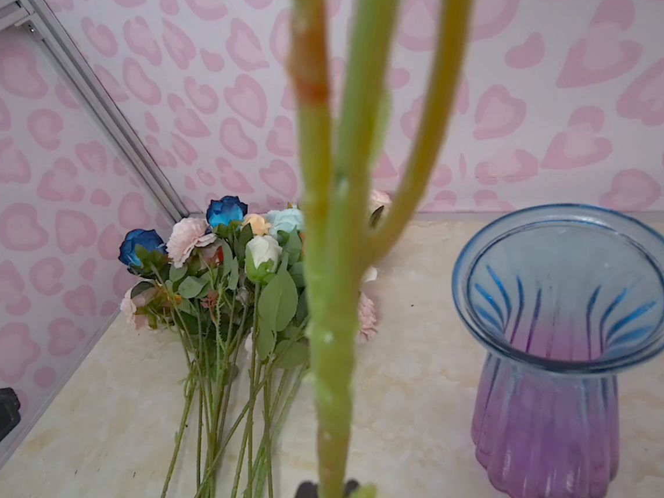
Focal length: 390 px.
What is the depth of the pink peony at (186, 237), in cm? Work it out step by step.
Real size ≈ 6.7 cm
Opposite edges: (168, 253), (207, 222)
Size in the image = √((207 − 168)² + (253 − 222)²) = 50 px
Distance from the camera = focal length × real size / size in the image = 390 × 6.7 / 50 = 52.3 cm
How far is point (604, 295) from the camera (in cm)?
21.0
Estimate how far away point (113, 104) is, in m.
0.693
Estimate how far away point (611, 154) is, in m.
0.446
